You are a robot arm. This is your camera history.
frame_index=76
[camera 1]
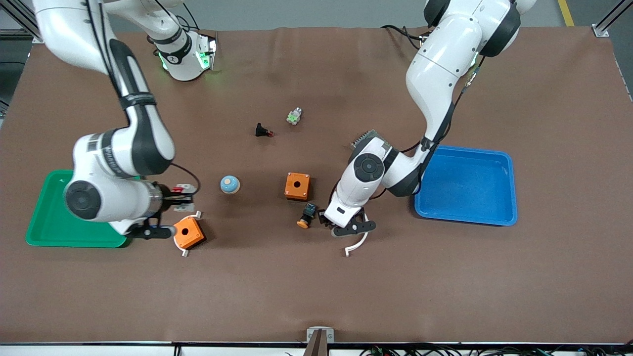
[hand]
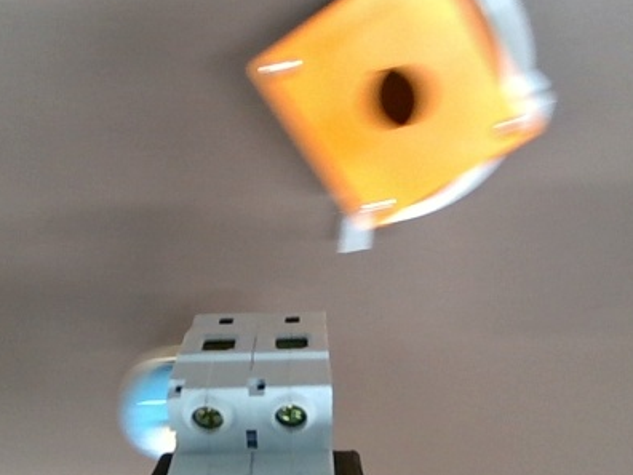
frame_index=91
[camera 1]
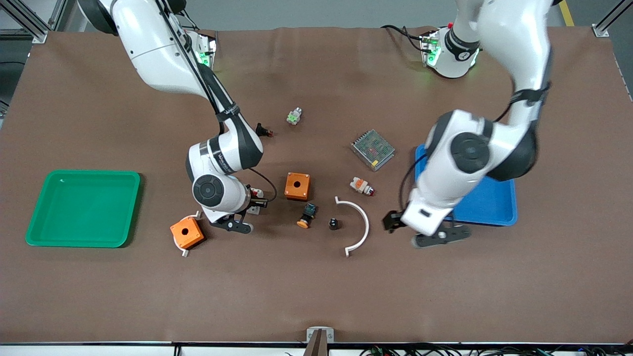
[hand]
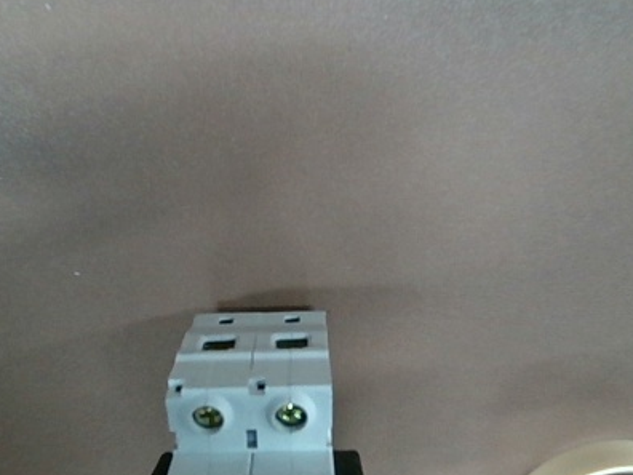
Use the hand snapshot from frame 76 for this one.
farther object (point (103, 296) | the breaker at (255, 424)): point (103, 296)
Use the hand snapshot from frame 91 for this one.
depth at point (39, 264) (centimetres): 17.1
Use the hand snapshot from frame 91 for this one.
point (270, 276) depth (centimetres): 17.3
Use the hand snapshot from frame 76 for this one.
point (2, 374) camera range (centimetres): 35.2
